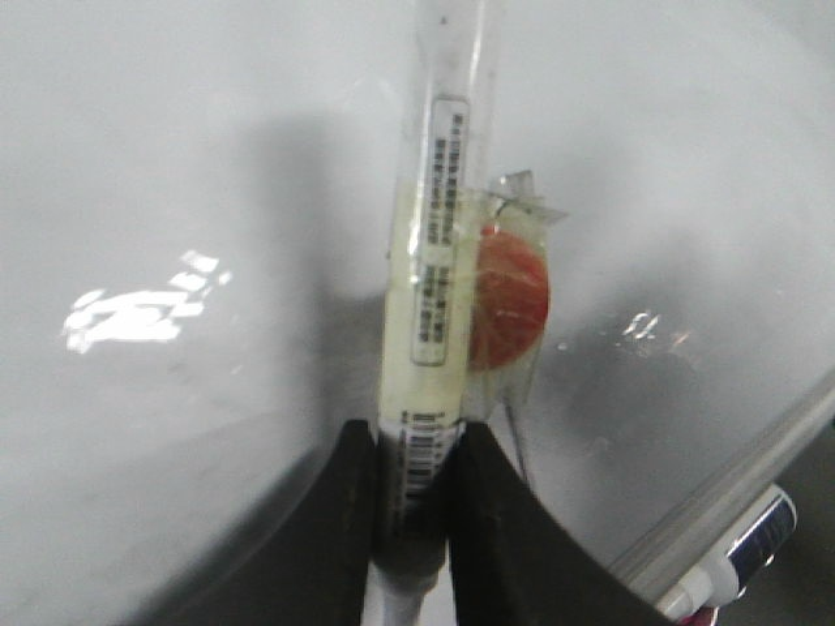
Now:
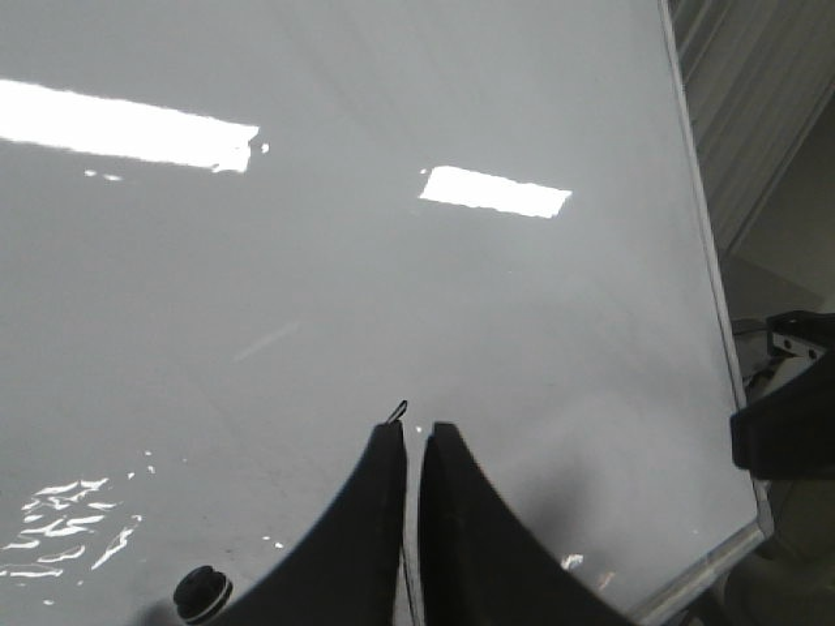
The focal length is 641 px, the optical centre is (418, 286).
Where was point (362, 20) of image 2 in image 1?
out of view
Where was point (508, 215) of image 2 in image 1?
out of view
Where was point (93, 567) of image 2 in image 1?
out of view
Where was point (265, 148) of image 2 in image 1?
out of view
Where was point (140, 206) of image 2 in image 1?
out of view
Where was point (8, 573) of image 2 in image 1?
out of view
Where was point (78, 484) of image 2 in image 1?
out of view
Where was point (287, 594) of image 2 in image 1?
on the gripper
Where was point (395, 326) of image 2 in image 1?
out of view
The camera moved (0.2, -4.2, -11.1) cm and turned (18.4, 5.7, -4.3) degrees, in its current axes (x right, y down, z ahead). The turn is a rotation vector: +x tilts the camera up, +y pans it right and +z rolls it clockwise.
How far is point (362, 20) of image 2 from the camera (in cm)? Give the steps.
Same point in image 1: out of view, so can't triangulate
Estimated depth: about 30.6 cm
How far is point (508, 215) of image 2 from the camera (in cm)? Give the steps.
Same point in image 1: out of view, so can't triangulate
Estimated depth: about 37.6 cm
